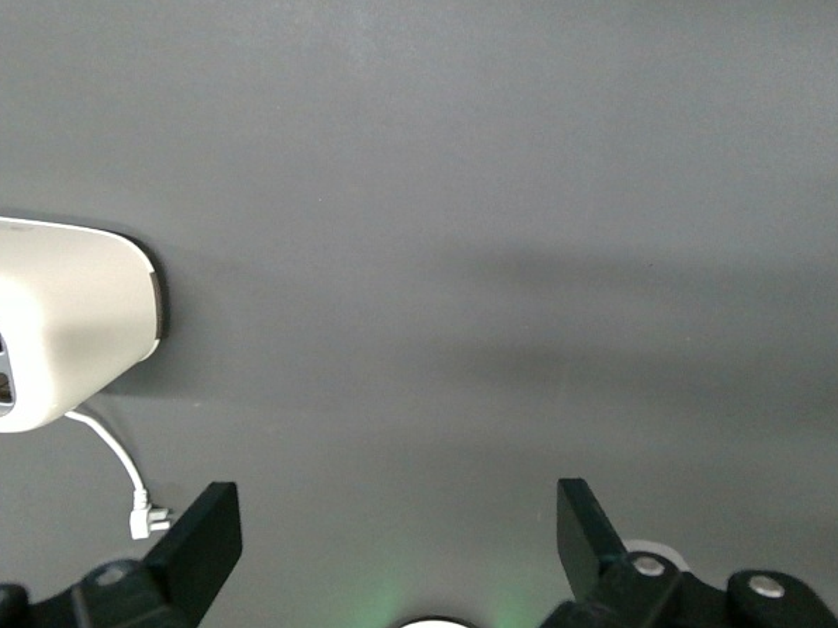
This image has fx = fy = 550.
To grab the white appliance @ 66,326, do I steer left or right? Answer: That's left.
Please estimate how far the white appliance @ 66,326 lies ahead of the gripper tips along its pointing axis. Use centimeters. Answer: Roughly 24.1cm ahead of the tips.
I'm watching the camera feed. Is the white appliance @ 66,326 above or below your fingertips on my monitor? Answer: The white appliance @ 66,326 appears above the fingertips in the 2D image.
